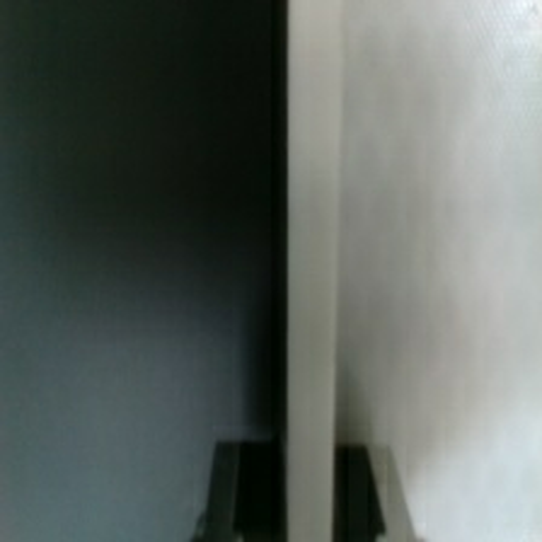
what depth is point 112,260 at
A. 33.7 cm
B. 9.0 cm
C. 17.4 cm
B
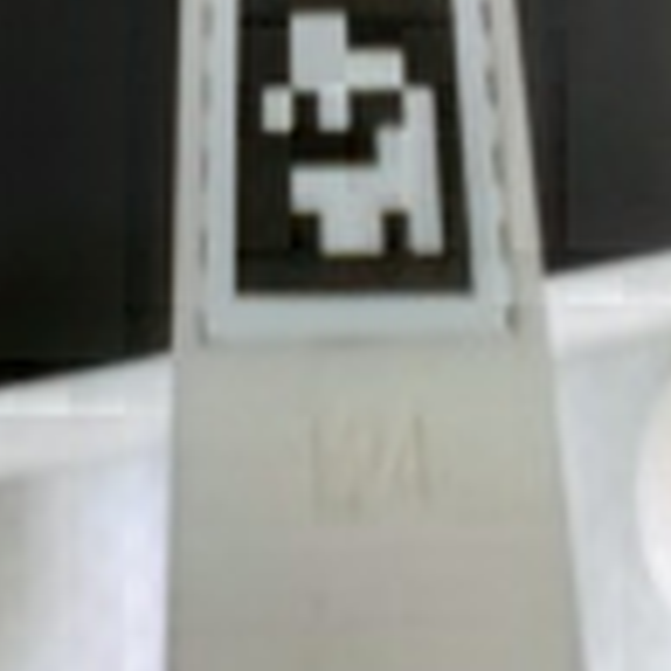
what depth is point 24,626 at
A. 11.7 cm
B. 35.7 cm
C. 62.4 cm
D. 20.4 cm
D
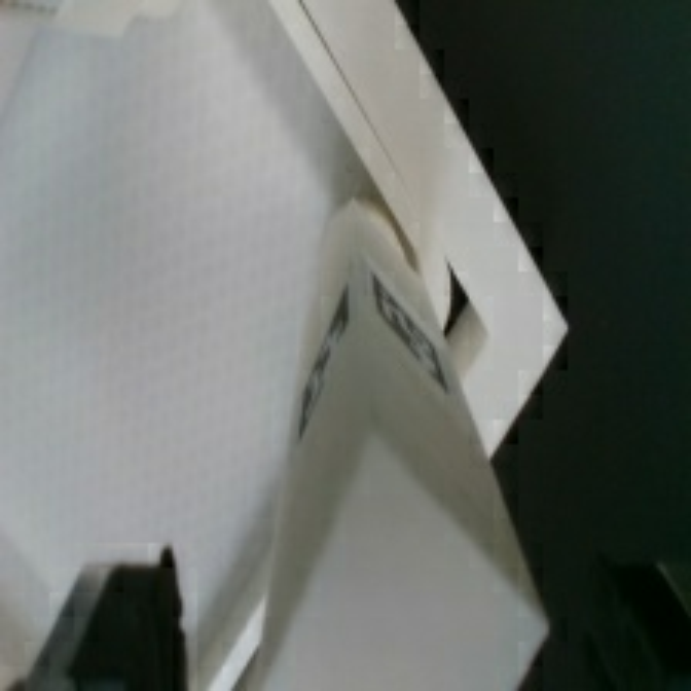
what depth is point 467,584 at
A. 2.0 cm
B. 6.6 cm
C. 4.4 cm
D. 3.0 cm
B
